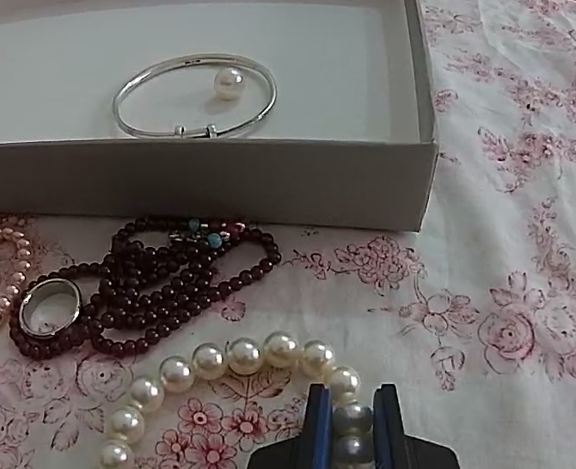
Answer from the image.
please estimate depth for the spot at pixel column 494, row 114 0.214 m
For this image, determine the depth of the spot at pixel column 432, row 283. 0.153 m
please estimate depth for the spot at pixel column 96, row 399 0.131 m
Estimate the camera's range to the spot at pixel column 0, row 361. 0.139 m
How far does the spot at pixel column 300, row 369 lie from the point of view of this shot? 0.135 m
